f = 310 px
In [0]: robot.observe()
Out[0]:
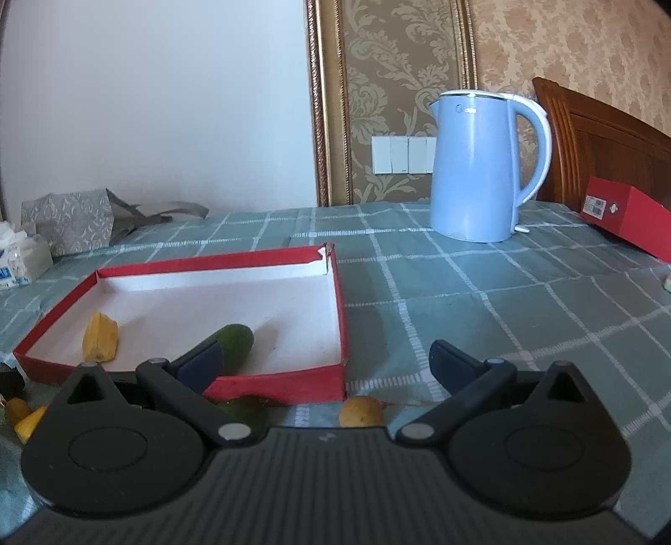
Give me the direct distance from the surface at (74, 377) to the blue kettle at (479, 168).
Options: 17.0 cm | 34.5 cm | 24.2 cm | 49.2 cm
49.2 cm
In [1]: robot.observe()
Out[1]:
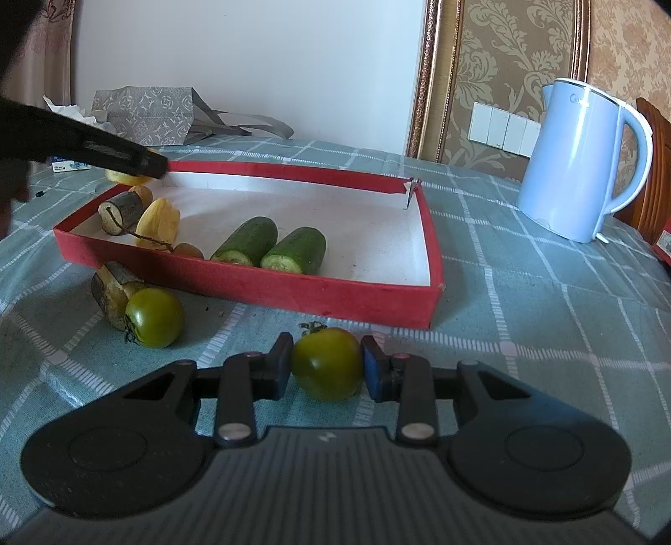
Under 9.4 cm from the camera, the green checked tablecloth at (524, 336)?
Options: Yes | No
No
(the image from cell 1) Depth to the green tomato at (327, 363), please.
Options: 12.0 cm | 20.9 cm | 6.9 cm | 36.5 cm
12.0 cm
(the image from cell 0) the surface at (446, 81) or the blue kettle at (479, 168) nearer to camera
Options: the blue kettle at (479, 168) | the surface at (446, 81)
the blue kettle at (479, 168)
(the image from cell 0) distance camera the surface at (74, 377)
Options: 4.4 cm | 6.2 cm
6.2 cm
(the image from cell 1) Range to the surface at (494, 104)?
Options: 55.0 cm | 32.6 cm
55.0 cm
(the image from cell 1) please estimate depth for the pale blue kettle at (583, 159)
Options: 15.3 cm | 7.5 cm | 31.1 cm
31.1 cm
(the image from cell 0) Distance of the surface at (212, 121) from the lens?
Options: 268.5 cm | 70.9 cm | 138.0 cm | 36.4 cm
70.9 cm
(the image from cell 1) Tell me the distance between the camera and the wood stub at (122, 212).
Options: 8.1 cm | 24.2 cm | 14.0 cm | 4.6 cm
24.2 cm
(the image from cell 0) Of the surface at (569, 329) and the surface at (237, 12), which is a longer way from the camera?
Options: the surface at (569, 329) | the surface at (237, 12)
the surface at (237, 12)
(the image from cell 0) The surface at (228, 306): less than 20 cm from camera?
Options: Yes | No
No
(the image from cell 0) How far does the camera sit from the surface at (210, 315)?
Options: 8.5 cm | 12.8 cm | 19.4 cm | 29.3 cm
29.3 cm
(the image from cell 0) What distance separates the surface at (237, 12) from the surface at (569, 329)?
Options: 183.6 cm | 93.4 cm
93.4 cm
